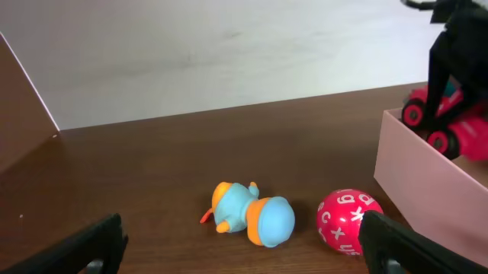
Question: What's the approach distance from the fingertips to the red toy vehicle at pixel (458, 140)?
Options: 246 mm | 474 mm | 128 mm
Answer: 128 mm

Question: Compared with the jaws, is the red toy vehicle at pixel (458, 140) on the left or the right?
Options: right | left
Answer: right

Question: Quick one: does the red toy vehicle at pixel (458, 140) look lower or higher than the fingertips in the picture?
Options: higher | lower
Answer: higher

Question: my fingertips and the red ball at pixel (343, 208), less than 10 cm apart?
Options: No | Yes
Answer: No

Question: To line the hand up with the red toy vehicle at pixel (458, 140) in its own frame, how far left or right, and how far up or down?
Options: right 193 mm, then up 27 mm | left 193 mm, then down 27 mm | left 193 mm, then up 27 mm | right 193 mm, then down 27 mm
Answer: right 193 mm, then down 27 mm

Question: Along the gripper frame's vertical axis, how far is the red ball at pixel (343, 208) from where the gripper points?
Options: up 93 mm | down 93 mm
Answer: down 93 mm

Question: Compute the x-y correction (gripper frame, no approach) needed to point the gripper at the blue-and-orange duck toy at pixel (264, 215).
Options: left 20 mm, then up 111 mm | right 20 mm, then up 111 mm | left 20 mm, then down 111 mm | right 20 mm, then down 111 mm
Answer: right 20 mm, then down 111 mm

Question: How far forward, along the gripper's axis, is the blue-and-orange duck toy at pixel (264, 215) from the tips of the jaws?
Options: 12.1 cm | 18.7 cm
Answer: 12.1 cm

